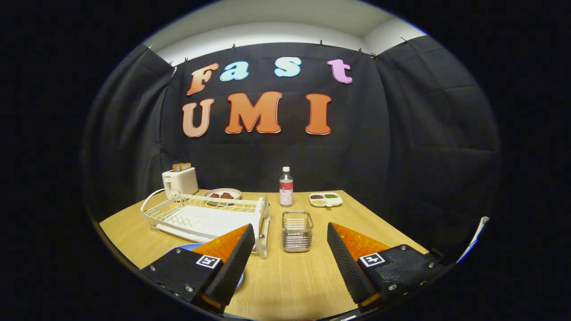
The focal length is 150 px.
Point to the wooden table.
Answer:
[285, 276]

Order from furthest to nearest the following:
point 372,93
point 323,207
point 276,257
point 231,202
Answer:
point 372,93 > point 323,207 > point 231,202 > point 276,257

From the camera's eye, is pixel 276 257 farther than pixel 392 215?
No

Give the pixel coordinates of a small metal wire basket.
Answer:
(297, 230)

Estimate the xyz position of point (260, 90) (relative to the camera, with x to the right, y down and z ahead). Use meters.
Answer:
(-0.184, -0.548, 0.795)

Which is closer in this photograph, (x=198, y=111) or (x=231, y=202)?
(x=231, y=202)

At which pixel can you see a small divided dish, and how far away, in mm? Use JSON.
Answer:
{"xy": [325, 198], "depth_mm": 658}

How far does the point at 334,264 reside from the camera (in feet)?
0.81

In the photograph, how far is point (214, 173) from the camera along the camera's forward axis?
0.88 meters

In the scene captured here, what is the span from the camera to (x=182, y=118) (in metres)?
0.81

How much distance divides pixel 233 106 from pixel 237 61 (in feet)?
1.48

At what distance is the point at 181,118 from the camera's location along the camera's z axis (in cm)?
81.6

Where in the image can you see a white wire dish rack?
(207,219)

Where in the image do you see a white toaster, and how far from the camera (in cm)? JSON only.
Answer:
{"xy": [179, 180], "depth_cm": 55.6}

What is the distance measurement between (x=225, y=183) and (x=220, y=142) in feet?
1.01

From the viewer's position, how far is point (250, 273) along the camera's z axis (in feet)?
0.72

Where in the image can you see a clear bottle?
[286, 187]

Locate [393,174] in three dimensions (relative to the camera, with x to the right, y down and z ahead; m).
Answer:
(0.673, 0.058, 0.782)

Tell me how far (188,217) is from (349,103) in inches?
42.75

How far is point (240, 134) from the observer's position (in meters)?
0.84

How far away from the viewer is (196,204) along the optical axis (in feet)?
1.83

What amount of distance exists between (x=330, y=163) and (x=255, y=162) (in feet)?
1.49

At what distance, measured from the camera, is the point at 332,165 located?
0.87m
